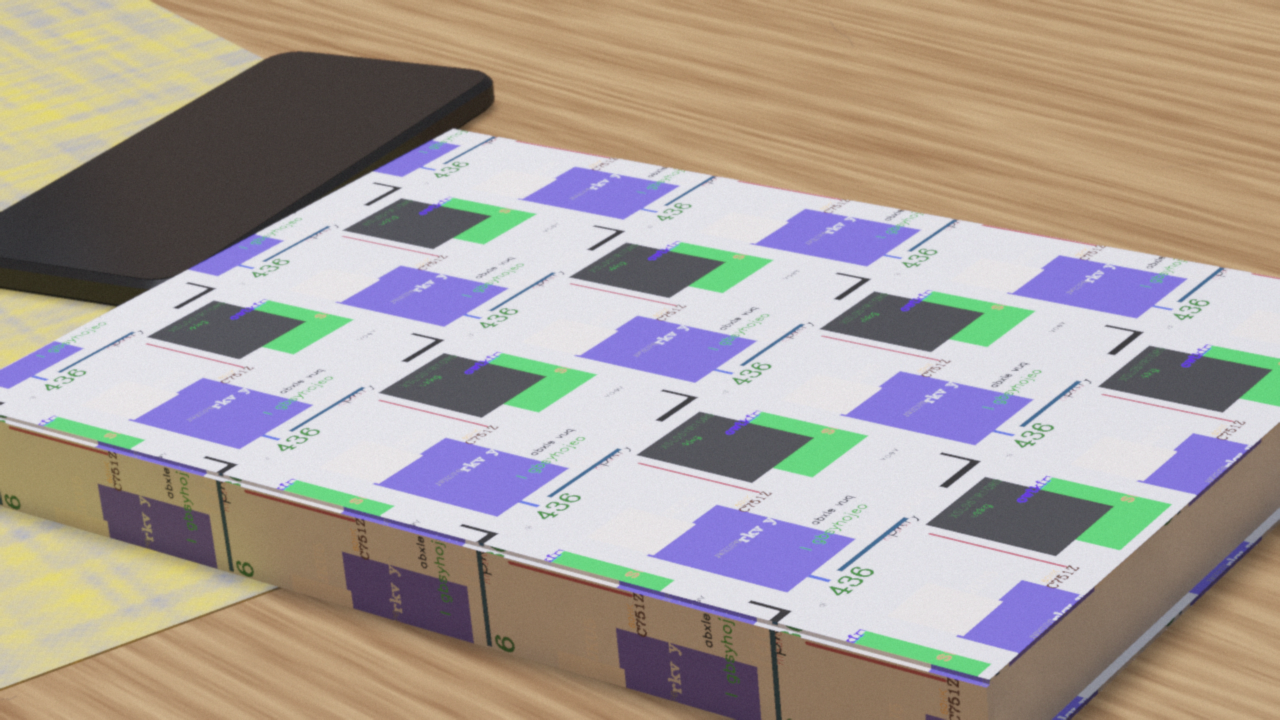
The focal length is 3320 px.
The z-distance from the camera to the phone near (227, 170) is 83.2 cm.
The spot at pixel (727, 491) appears at a camera distance of 61.6 cm.
From the camera, the spot at pixel (855, 123) is more distant than the spot at pixel (842, 522) by 24.8 cm.
The spot at pixel (1081, 371) appears at a camera distance of 65.1 cm.
